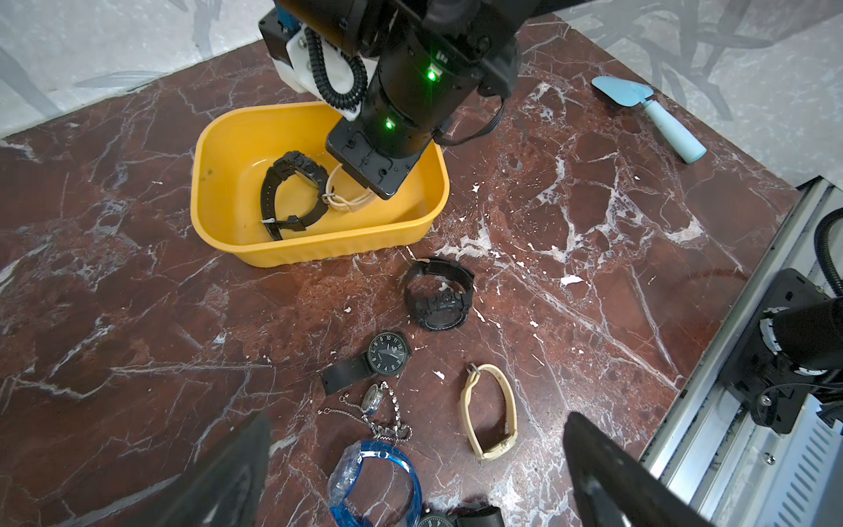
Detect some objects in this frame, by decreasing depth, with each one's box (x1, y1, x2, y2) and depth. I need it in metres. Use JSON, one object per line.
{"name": "light blue trowel", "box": [591, 76, 706, 164], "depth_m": 0.466}
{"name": "yellow plastic bin", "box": [191, 102, 450, 267], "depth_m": 0.335}
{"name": "black wristwatch", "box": [260, 151, 328, 241], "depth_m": 0.313}
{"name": "black wristwatch", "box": [321, 331, 411, 395], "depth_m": 0.291}
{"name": "black wristwatch", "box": [404, 257, 474, 331], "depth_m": 0.282}
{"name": "beige watch strap", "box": [461, 364, 517, 460], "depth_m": 0.250}
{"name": "blue wristband", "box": [328, 441, 422, 527], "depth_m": 0.226}

